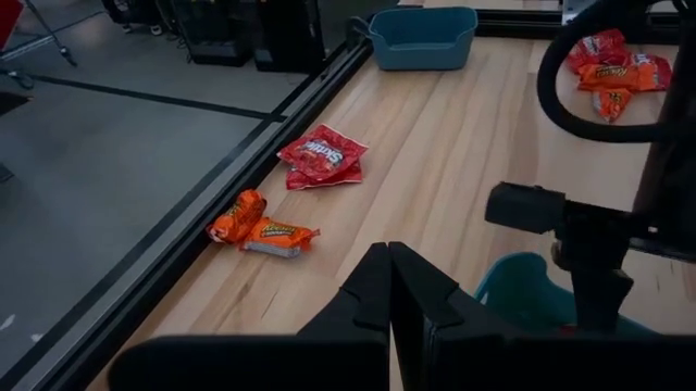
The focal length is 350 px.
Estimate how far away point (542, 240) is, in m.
0.30
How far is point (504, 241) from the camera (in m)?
0.30
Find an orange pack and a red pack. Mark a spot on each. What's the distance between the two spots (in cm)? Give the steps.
Orange pack: pixel (233, 226), depth ≈ 32.4 cm
Red pack: pixel (322, 152), depth ≈ 38.7 cm
Offset in the image plane ≈ 10.9 cm
Depth offset = 38.7 - 32.4 = 6.3 cm
Distance = √(offset in the image plane² + depth offset²) = √(10.9² + 6.3²) = 12.6 cm
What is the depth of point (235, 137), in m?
2.02
